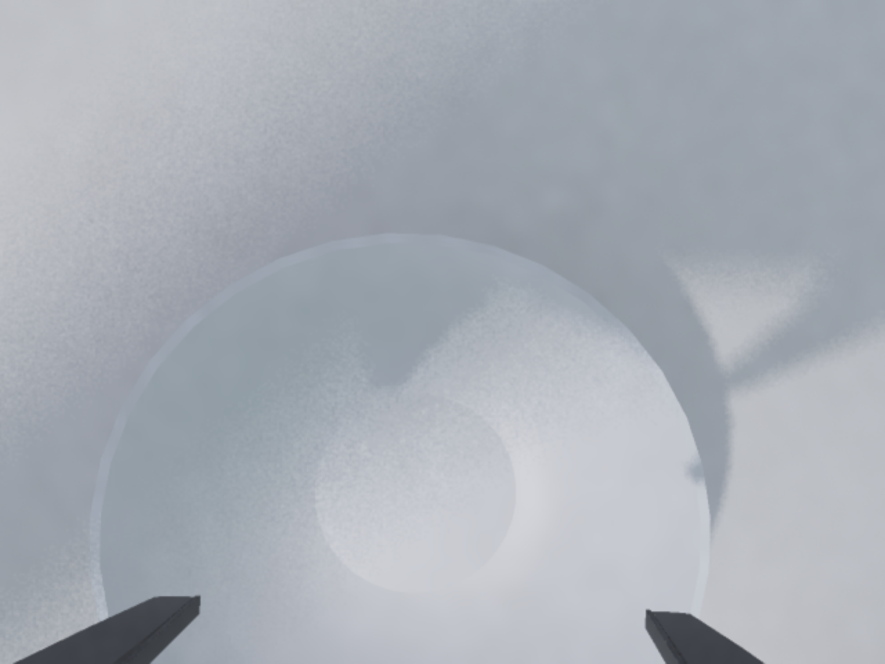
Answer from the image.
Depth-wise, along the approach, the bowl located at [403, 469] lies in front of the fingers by 0.102 metres.
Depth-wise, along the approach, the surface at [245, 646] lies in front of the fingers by 0.078 metres.
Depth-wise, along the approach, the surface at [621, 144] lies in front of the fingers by 0.106 metres.
